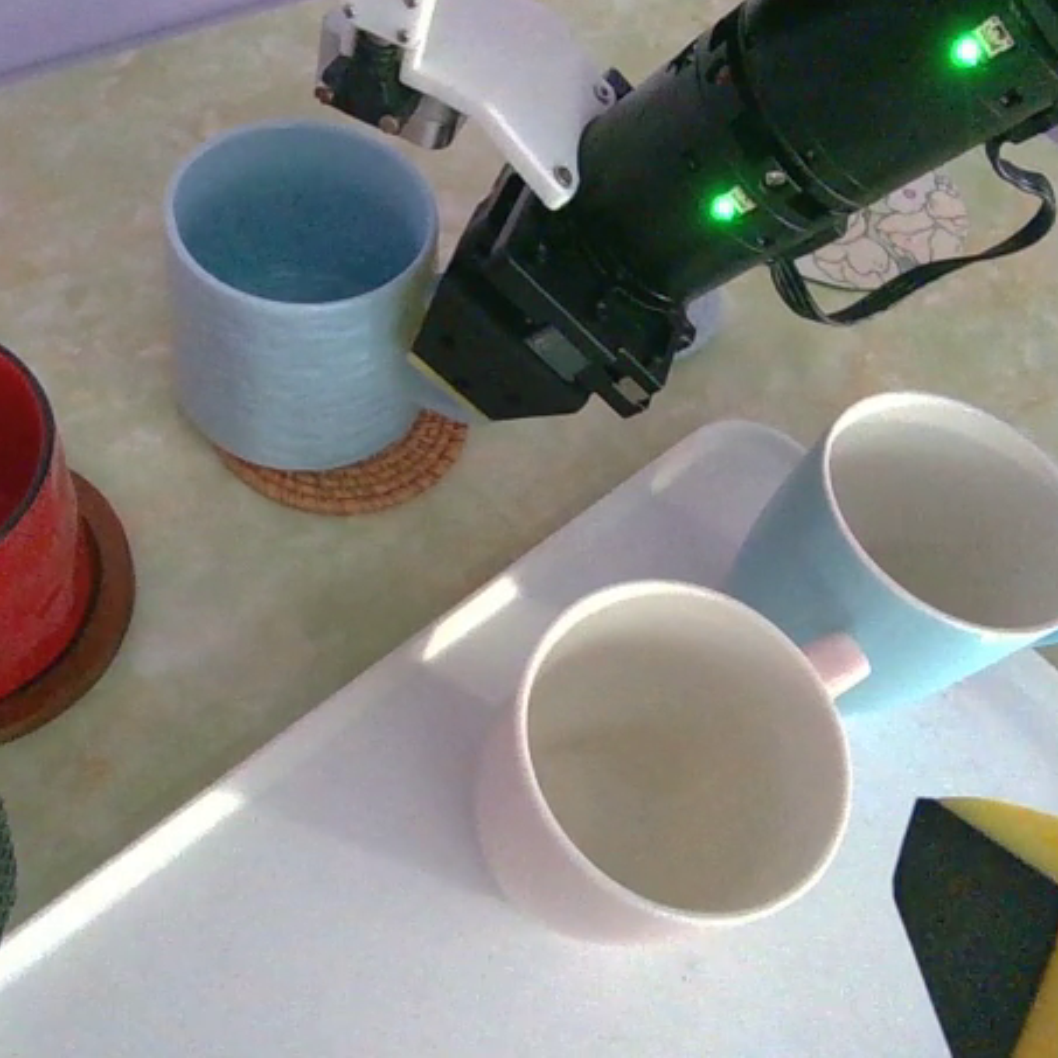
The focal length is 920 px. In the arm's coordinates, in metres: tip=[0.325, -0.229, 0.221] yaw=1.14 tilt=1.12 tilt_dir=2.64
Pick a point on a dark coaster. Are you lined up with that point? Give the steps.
Dark coaster: at (31, 706)
Where the gripper would land if it went straight down: (343, 999)
Offset right in the picture ≈ -0.103 m
Offset up in the picture ≈ 0.075 m
Picture right, in the arm's axes = (cos(yaw), sin(yaw)) = (cos(1.14), sin(1.14)) = (0.418, 0.909)
Picture up, in the arm's axes = (-sin(yaw), cos(yaw)) = (-0.909, 0.418)
Move = offset right · picture right + offset up · picture up = -0.103 · (0.418, 0.909) + 0.075 · (-0.909, 0.418) = (-0.111, -0.062) m
Target = tip + move = (0.325, -0.229) + (-0.111, -0.062) = (0.214, -0.291) m
Length of the move = √((-0.111)² + (-0.062)²) = 0.127 m
Lined up (within 0.02 m)? 0.127 ≥ 0.02, so no
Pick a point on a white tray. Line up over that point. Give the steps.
White tray: at (311, 912)
Where the gripper would land if it went straight down: (343, 999)
Offset right in the picture ≈ -0.011 m
Offset up in the picture ≈ 0.022 m
Picture right, in the arm's axes = (cos(yaw), sin(yaw)) = (cos(1.14), sin(1.14)) = (0.418, 0.909)
Picture up, in the arm's axes = (-sin(yaw), cos(yaw)) = (-0.909, 0.418)
Move = offset right · picture right + offset up · picture up = -0.011 · (0.418, 0.909) + 0.022 · (-0.909, 0.418) = (-0.025, -0.001) m
Target = tip + move = (0.325, -0.229) + (-0.025, -0.001) = (0.300, -0.230) m
Length of the move = √((-0.025)² + (-0.001)²) = 0.025 m
Lined up already (within 0.02 m)? 0.025 ≥ 0.02, so no
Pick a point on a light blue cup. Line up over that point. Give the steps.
Light blue cup: at (923, 533)
Where the gripper would land if it went straight down: (343, 999)
Offset right in the picture ≈ 0.181 m
Offset up in the picture ≈ 0.139 m
Picture right, in the arm's axes = (cos(yaw), sin(yaw)) = (cos(1.14), sin(1.14)) = (0.418, 0.909)
Picture up, in the arm's axes = (-sin(yaw), cos(yaw)) = (-0.909, 0.418)
Move = offset right · picture right + offset up · picture up = 0.181 · (0.418, 0.909) + 0.139 · (-0.909, 0.418) = (-0.051, 0.223) m
Target = tip + move = (0.325, -0.229) + (-0.051, 0.223) = (0.274, -0.006) m
Length of the move = √((-0.051)² + 0.223²) = 0.229 m
Lined up already (within 0.02 m)? 0.229 ≥ 0.02, so no
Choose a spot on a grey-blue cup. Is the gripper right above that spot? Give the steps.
Grey-blue cup: at (302, 227)
Where the gripper would land if it went straight down: (343, 999)
Offset right in the picture ≈ -0.039 m
Offset up in the picture ≈ 0.250 m
Picture right, in the arm's axes = (cos(yaw), sin(yaw)) = (cos(1.14), sin(1.14)) = (0.418, 0.909)
Picture up, in the arm's axes = (-sin(yaw), cos(yaw)) = (-0.909, 0.418)
Move = offset right · picture right + offset up · picture up = -0.039 · (0.418, 0.909) + 0.250 · (-0.909, 0.418) = (-0.244, 0.069) m
Target = tip + move = (0.325, -0.229) + (-0.244, 0.069) = (0.081, -0.160) m
Length of the move = √((-0.244)² + 0.069²) = 0.254 m
Lined up (within 0.02 m)? 0.254 ≥ 0.02, so no
